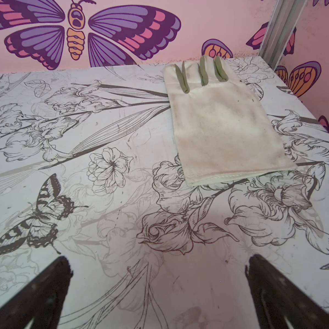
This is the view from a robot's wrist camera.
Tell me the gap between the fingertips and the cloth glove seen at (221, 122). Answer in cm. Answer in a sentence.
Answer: Measured at the fingertips, my distance to the cloth glove seen at (221, 122) is 21.1 cm.
